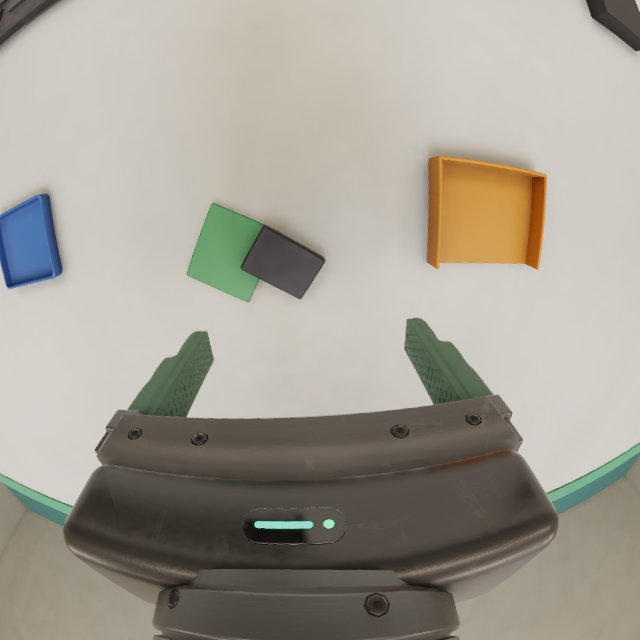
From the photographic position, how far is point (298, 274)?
0.205 metres

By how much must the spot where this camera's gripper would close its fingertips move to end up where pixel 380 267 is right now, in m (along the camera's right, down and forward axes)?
(0.052, -0.051, 0.053)

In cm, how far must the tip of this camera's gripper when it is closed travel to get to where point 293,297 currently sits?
6.9

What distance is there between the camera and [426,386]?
0.428 feet

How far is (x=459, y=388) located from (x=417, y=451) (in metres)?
0.049

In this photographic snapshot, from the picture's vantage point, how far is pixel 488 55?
0.142 m

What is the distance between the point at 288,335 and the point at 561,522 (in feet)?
14.431

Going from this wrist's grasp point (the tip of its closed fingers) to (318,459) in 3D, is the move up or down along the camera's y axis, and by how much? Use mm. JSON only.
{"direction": "down", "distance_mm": 20}

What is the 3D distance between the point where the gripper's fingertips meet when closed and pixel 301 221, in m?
0.089

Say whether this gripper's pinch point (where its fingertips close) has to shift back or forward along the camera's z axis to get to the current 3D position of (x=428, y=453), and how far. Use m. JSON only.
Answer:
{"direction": "back", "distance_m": 0.103}

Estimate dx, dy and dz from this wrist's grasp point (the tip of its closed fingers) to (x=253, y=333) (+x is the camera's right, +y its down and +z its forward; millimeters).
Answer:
(-46, 0, 73)

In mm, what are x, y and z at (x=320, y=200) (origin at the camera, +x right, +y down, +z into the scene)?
(0, -83, 195)

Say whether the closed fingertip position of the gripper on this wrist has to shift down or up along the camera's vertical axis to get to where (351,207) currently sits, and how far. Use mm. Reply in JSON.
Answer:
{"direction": "up", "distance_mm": 90}

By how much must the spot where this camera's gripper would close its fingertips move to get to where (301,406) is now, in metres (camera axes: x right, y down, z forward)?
(-0.010, 0.069, 0.106)

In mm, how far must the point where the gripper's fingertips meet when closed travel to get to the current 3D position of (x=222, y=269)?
93

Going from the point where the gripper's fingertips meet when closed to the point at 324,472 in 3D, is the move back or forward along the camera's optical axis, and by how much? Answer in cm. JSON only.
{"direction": "back", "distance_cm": 10.5}

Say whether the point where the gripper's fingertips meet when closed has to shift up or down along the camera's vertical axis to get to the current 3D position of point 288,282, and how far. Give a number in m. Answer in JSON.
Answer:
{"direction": "up", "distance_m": 0.038}

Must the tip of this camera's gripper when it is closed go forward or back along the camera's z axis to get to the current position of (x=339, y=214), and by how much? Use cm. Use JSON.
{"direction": "forward", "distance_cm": 3.6}

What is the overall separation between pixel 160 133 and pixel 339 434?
0.746 feet

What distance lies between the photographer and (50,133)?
149mm
